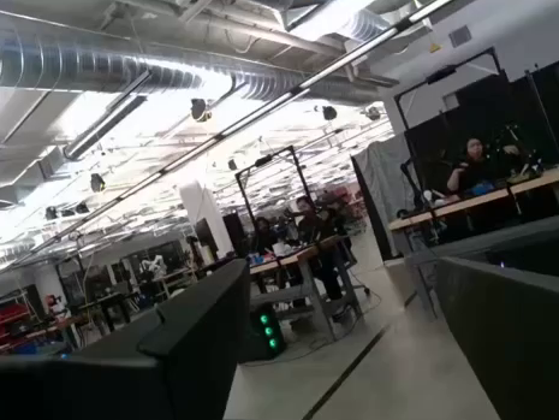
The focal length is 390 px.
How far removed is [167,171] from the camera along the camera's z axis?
4983 mm

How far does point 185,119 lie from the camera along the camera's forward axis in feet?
15.13

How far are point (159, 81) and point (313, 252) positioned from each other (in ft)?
6.10

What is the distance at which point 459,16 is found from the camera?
4024 millimetres

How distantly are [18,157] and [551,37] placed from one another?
217.43 inches

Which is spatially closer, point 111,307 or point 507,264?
point 507,264

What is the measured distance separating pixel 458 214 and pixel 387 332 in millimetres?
1132

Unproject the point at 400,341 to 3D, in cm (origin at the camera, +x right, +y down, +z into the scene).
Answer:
(92.4, 99.6, 289.5)

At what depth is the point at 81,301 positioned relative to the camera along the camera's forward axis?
187.24 inches

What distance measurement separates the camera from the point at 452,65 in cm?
310.1

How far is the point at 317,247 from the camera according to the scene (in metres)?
3.44

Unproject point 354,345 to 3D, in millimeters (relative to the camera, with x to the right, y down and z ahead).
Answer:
(614, 1115, 3161)

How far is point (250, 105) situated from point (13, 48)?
2585 mm

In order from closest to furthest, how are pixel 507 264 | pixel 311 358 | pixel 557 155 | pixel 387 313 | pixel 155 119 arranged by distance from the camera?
pixel 507 264
pixel 557 155
pixel 311 358
pixel 387 313
pixel 155 119

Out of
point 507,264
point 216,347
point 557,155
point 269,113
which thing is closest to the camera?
point 216,347

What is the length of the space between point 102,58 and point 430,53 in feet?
10.82

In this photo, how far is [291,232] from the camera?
376.6 centimetres

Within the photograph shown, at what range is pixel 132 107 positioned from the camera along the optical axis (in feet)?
11.74

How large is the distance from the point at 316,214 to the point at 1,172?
11.605ft

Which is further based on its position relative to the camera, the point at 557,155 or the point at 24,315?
the point at 24,315

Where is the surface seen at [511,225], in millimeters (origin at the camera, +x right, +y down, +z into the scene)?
(1732, 117, 2773)

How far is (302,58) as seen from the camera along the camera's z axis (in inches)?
175.92

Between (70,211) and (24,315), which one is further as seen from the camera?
(70,211)
